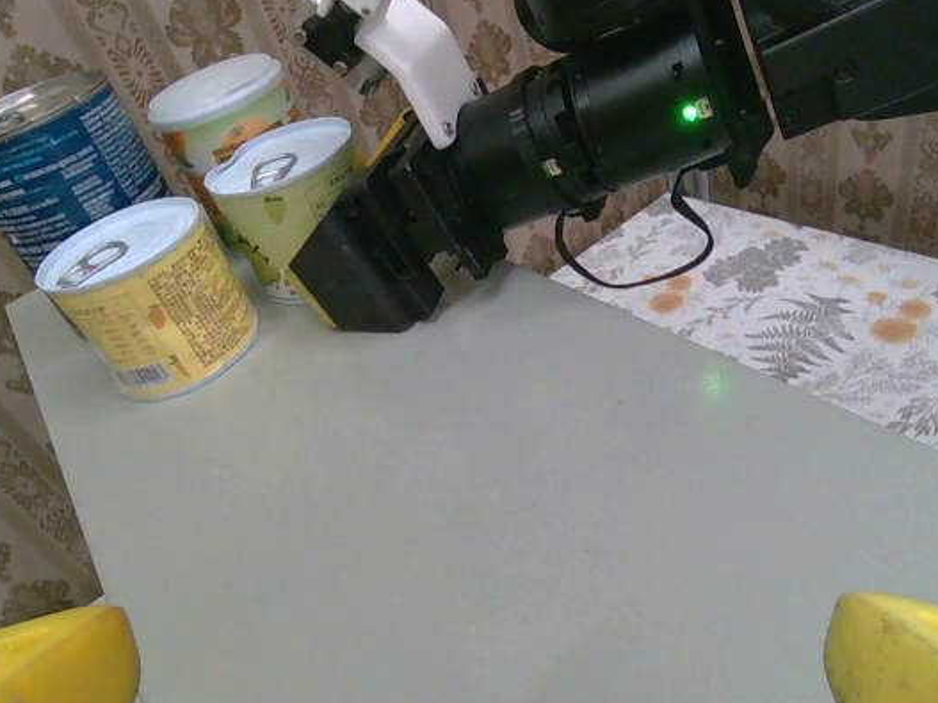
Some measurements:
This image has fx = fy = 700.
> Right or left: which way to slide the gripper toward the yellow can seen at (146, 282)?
left
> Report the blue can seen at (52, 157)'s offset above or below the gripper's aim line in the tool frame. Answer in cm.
up by 2.7 centimetres
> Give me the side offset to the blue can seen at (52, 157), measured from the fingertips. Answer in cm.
left by 18.9 centimetres
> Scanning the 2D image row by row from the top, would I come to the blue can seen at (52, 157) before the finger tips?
yes
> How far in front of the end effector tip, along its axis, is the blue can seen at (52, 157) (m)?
about 0.252 metres
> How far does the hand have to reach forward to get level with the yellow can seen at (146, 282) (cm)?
about 20.0 centimetres
